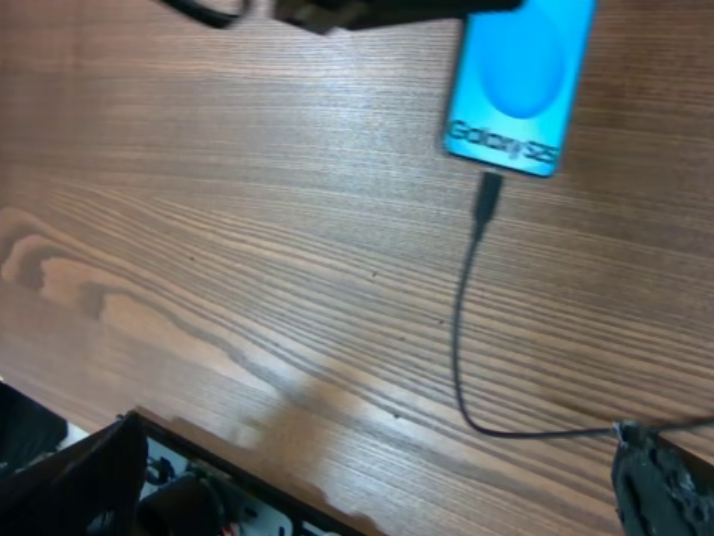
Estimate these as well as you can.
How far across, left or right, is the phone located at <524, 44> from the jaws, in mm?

Right by 64 mm

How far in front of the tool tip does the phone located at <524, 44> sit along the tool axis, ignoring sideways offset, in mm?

170 mm

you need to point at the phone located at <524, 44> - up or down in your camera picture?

Up

